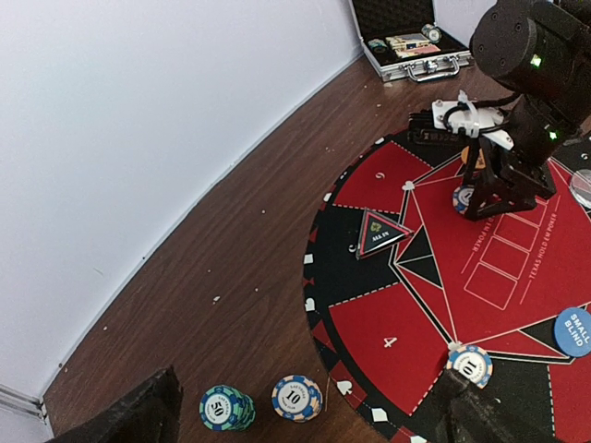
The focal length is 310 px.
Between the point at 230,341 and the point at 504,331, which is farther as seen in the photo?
the point at 230,341

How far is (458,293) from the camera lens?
271 mm

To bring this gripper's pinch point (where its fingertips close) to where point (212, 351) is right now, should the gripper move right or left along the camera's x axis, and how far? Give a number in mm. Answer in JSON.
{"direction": "left", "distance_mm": 104}

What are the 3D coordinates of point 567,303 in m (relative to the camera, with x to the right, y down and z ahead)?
(0.251, 0.069, 0.219)

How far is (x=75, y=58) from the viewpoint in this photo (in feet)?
0.981

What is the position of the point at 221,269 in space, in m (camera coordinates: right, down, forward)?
(-0.109, 0.050, 0.395)

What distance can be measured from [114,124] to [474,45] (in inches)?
17.75

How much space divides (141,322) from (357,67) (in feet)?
2.155

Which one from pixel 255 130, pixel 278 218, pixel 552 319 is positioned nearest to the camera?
pixel 552 319

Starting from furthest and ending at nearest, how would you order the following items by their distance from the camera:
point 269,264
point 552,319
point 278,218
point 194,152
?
point 194,152 > point 278,218 > point 269,264 > point 552,319

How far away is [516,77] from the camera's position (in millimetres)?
151

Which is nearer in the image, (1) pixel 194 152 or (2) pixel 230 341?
(2) pixel 230 341

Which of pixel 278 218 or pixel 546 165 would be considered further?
pixel 278 218

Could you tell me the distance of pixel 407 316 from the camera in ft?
0.907

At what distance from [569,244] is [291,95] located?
554 millimetres

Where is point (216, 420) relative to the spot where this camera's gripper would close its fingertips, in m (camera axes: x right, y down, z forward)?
(-0.076, 0.108, 0.131)

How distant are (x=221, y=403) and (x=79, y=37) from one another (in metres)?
0.477

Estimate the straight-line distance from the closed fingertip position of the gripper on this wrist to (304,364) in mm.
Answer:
205

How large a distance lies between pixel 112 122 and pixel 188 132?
0.133m

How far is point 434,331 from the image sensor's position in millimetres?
258

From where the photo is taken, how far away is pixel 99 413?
1.015 feet

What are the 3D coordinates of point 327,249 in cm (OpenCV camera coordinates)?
(2.6, 2.2, 35.5)

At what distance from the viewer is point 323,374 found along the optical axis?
0.271 meters

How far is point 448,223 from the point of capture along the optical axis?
321 millimetres

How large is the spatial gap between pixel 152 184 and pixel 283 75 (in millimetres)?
329

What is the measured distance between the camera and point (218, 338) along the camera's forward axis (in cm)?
33.2

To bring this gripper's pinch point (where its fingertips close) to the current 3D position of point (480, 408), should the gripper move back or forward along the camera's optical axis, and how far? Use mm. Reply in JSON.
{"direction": "back", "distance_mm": 29}
